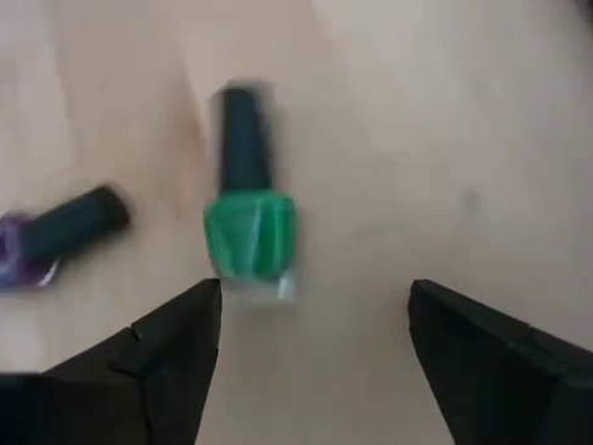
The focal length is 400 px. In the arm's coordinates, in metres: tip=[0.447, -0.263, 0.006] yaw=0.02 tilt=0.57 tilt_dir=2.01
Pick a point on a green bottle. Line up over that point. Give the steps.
Green bottle: at (251, 215)
Spot straight below the gripper: (312, 290)
Gap right in the picture: about -0.010 m
Gap up in the picture: about 0.017 m
Picture right, in the arm's axes = (cos(yaw), sin(yaw)) = (cos(0.02), sin(0.02)) = (1.000, 0.020)
Picture up, in the arm's axes = (-sin(yaw), cos(yaw)) = (-0.020, 1.000)
Move = gap right * picture right + gap up * picture up = -0.010 * (1.000, 0.020) + 0.017 * (-0.020, 1.000) = (-0.010, 0.017) m
Target = tip + move = (0.447, -0.263) + (-0.010, 0.017) = (0.437, -0.246) m
Distance to move = sqrt((-0.010)^2 + 0.017^2) = 0.01972 m
Lined up to begin with (within 0.02 m)? 0.01972 < 0.02, so yes
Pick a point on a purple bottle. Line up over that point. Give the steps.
Purple bottle: at (9, 260)
Spot straight below the gripper: (312, 290)
Gap right in the picture: about -0.086 m
Gap up in the picture: about 0.009 m
Picture right, in the arm's axes = (cos(yaw), sin(yaw)) = (cos(0.02), sin(0.02)) = (1.000, 0.020)
Picture up, in the arm's axes = (-sin(yaw), cos(yaw)) = (-0.020, 1.000)
Move = gap right * picture right + gap up * picture up = -0.086 * (1.000, 0.020) + 0.009 * (-0.020, 1.000) = (-0.086, 0.007) m
Target = tip + move = (0.447, -0.263) + (-0.086, 0.007) = (0.361, -0.256) m
Distance to move = sqrt((-0.086)^2 + 0.007^2) = 0.086 m
Lined up to begin with (within 0.02 m)? 0.086 >= 0.02, so no
